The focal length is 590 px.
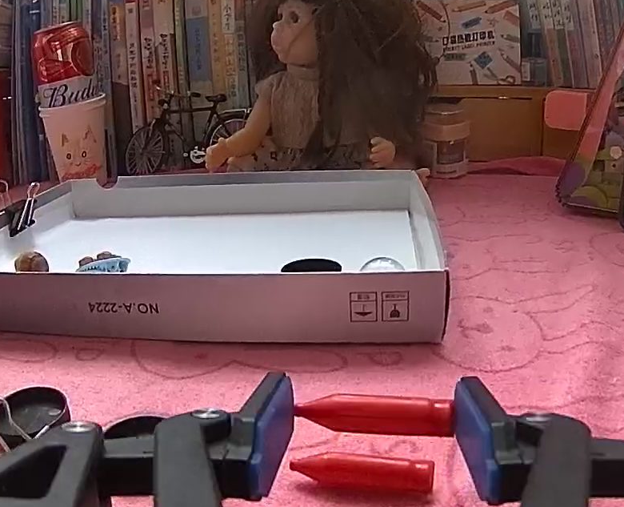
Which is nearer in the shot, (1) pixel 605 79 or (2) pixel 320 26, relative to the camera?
(1) pixel 605 79

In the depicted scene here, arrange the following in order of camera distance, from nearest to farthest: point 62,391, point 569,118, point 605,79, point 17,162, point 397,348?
1. point 62,391
2. point 397,348
3. point 605,79
4. point 569,118
5. point 17,162

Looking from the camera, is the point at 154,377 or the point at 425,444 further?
the point at 154,377

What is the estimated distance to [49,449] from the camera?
0.270 ft

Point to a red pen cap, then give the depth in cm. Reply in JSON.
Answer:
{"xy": [372, 416], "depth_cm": 13.9}

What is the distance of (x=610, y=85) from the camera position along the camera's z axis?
0.41m

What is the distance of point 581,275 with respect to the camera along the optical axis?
1.074 ft

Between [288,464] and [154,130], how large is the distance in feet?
1.81

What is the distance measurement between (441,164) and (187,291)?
37.5 cm

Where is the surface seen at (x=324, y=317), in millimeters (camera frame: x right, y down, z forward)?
(5, 29, 266)

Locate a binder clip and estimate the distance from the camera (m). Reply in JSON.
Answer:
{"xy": [4, 420], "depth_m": 0.202}

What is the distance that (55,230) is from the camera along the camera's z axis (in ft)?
1.50

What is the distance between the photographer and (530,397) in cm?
22.0

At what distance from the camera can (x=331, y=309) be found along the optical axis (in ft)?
0.87

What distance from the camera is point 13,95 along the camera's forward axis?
650 mm

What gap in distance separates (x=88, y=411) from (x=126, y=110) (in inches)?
20.54

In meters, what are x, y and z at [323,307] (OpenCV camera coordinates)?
(0.005, 0.024, 0.264)

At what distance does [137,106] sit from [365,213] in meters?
0.35

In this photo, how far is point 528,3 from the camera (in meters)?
0.58
